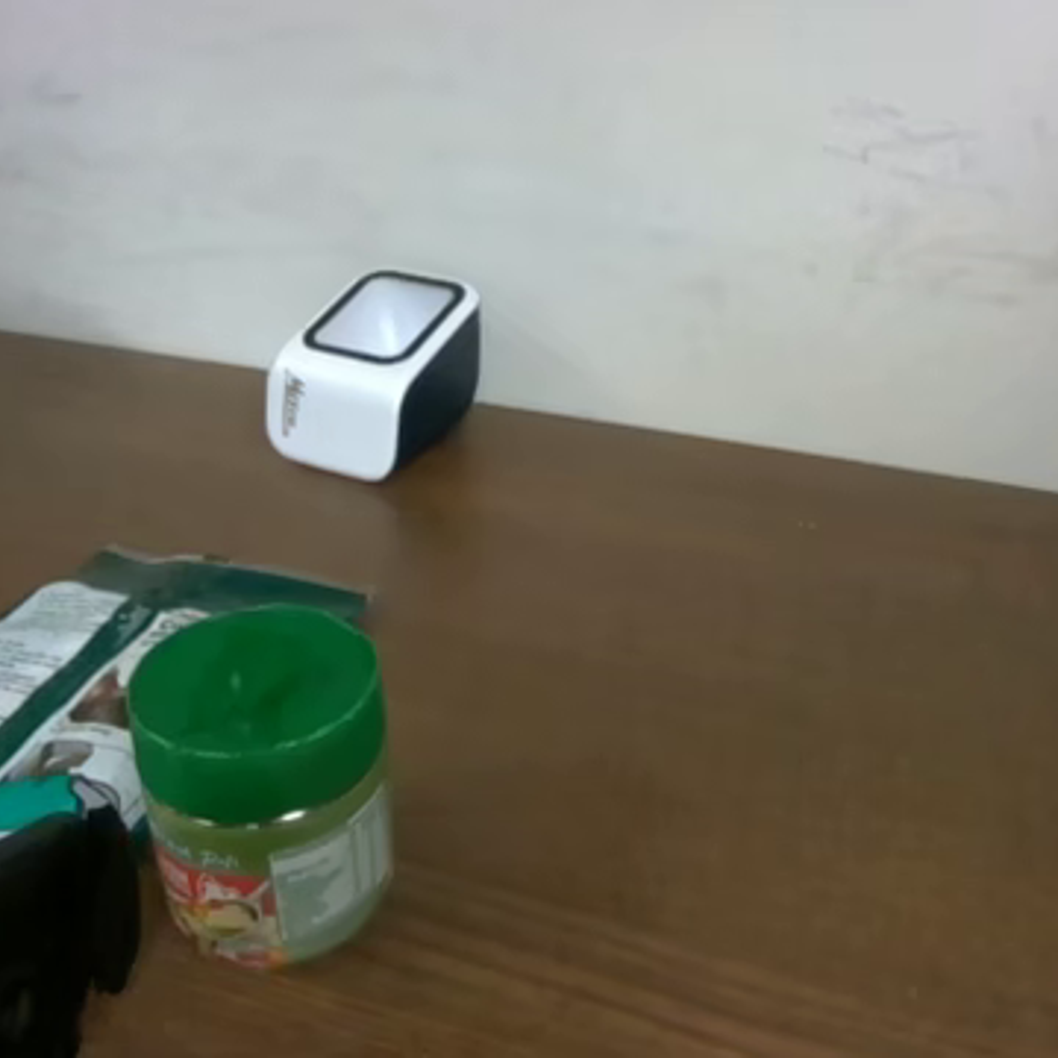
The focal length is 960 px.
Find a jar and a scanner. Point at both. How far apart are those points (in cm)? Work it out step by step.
Jar: at (263, 780), depth ≈ 23.7 cm
Scanner: at (374, 374), depth ≈ 53.0 cm
Gap in the image plane ≈ 15.1 cm
Depth gap = 53.0 − 23.7 = 29.3 cm
Distance = √(gap in the image plane² + depth gap²) = √(15.1² + 29.3²) = 33.0 cm
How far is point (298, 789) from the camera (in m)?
0.241
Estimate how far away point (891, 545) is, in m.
0.524
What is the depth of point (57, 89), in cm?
64.0
